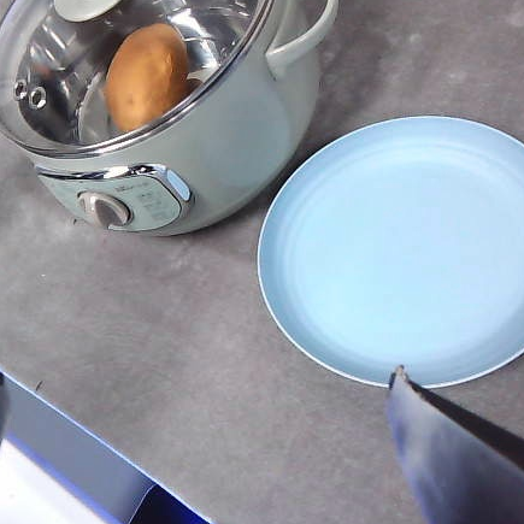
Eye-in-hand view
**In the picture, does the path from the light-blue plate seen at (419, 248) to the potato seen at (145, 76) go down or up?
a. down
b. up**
b.

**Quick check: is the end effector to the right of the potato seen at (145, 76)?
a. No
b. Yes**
b.

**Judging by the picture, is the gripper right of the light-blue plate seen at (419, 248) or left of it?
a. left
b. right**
a.

